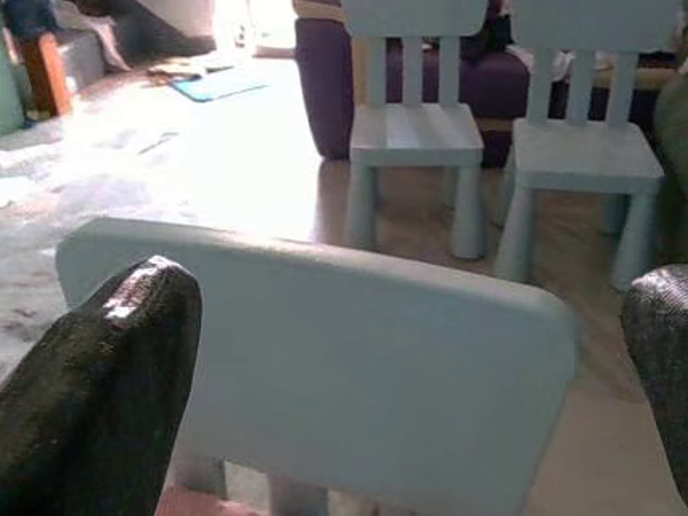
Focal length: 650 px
Query: Given 10 centimetres, is the spot at pixel (49, 418) nearer the camera than that?
Result: Yes.
Query: How far does the spot at pixel (362, 401) lie from the point of view of this shot? Tell me briefly.
Result: 42.7 centimetres, roughly.
Query: Please tell me the depth of the spot at pixel (86, 354) as seen from the camera. Tell me briefly.
Result: Somewhere near 7.0 centimetres.
Query: Camera-to-spot at pixel (376, 357) range? Tell me briefly.
Result: I'd say 40.9 centimetres.
Query: Work out how far the spot at pixel (376, 357) is from the spot at pixel (362, 401). Tell me briefly.
Result: Somewhere around 3.7 centimetres.
